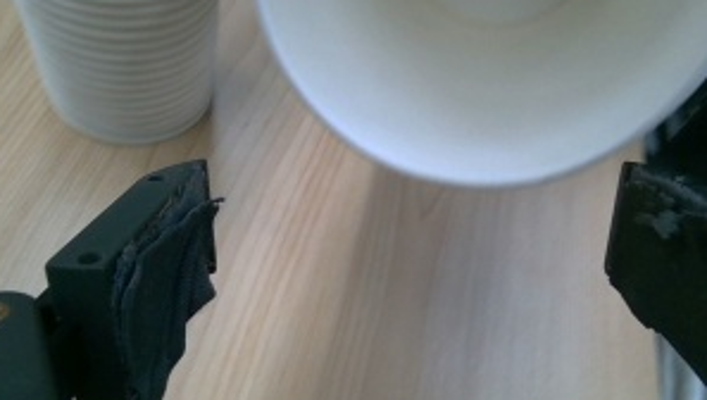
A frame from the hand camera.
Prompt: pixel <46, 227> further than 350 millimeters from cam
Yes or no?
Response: No.

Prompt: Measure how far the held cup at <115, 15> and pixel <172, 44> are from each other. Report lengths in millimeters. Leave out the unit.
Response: 25

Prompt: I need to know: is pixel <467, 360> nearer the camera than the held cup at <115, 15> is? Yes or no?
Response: No.

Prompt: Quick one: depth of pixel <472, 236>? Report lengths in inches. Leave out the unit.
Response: 9.8

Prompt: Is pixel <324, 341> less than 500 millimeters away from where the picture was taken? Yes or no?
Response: Yes.

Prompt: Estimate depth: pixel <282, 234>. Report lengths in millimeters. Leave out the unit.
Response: 225

